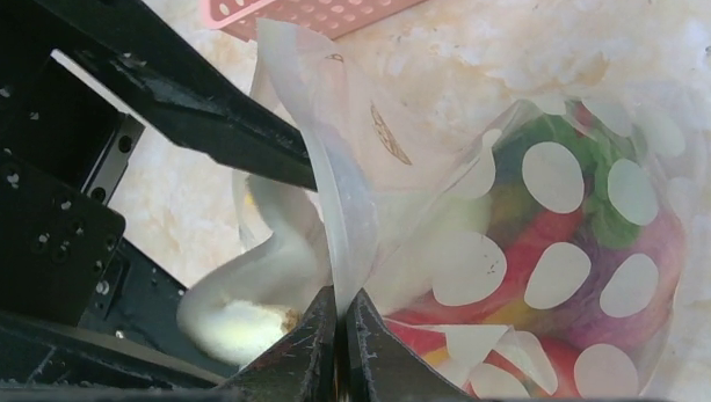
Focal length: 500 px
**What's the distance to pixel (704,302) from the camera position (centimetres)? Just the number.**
25.8

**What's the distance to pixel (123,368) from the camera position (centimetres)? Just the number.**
11.1

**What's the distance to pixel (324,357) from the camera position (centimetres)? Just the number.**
9.2

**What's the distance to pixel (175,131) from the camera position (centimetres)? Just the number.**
14.9

